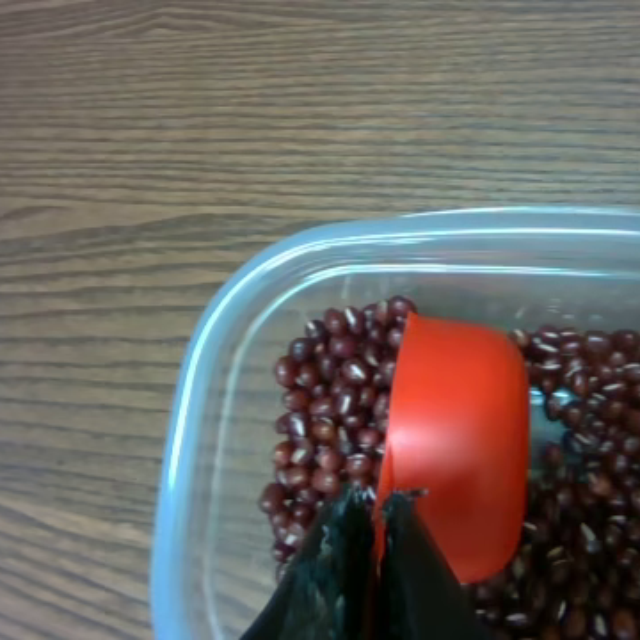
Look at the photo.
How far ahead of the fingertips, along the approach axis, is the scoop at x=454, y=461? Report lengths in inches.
1.0 inches
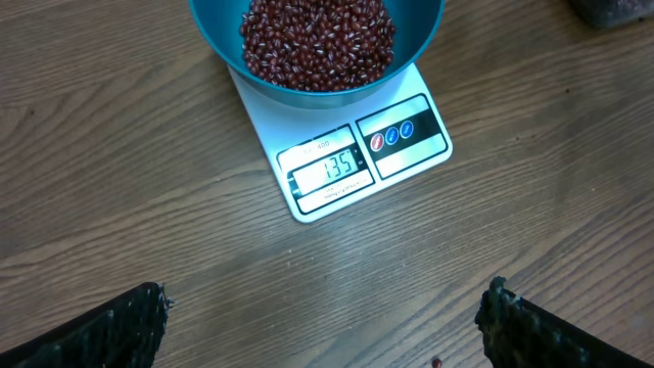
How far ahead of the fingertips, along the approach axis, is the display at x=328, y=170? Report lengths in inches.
7.3 inches
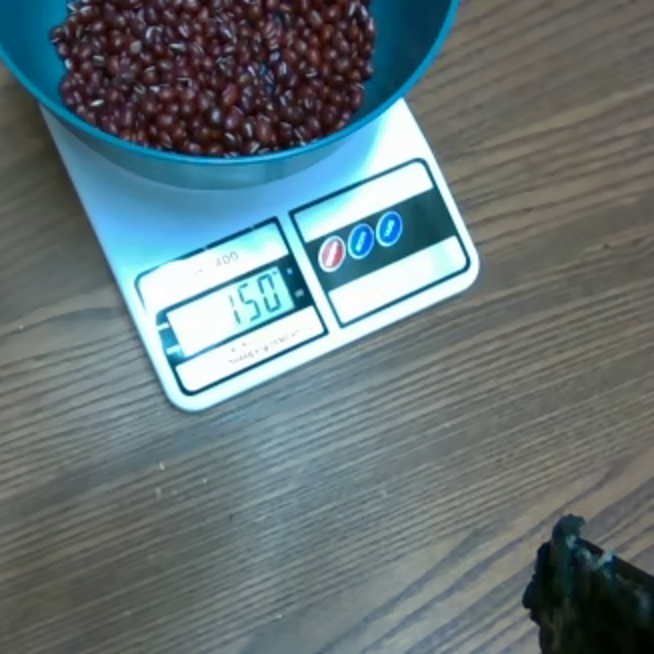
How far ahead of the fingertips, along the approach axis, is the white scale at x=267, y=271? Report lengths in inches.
7.6 inches
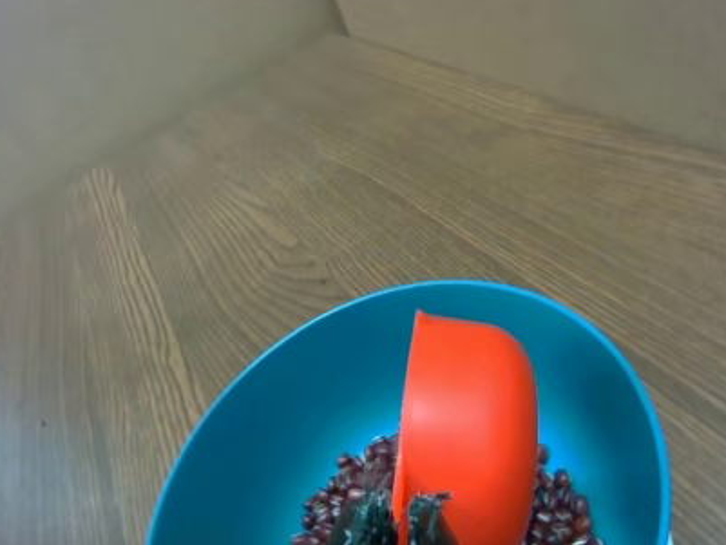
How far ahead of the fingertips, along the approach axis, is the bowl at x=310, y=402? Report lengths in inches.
5.7 inches
